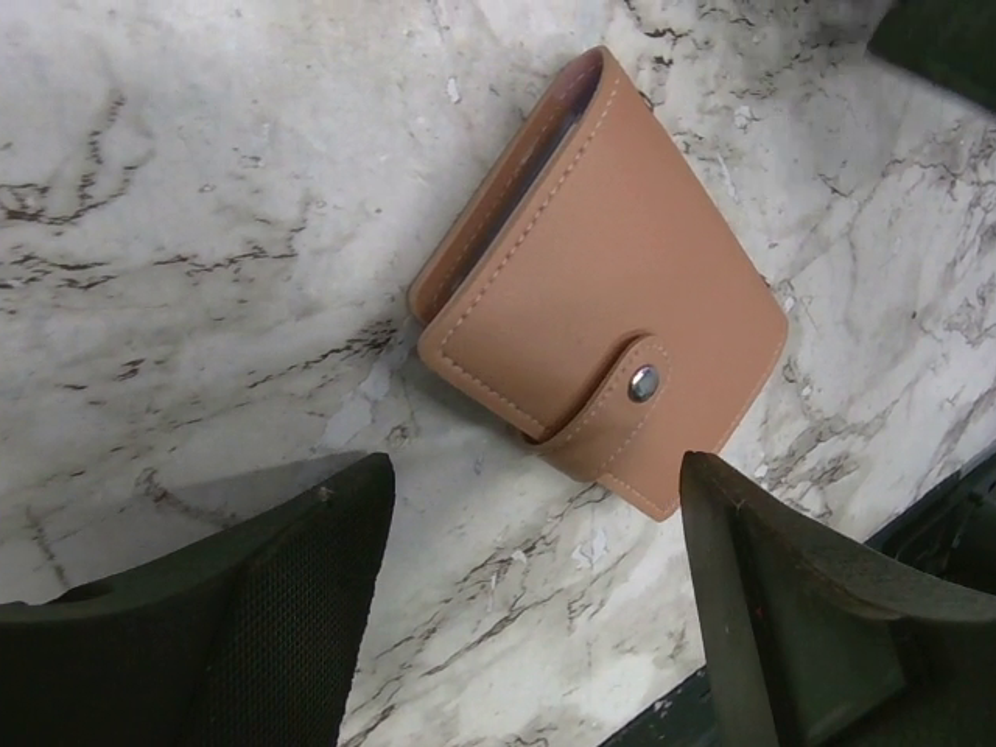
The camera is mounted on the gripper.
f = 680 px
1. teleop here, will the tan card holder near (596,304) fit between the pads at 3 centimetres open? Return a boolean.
false
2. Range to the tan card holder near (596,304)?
15.2 centimetres
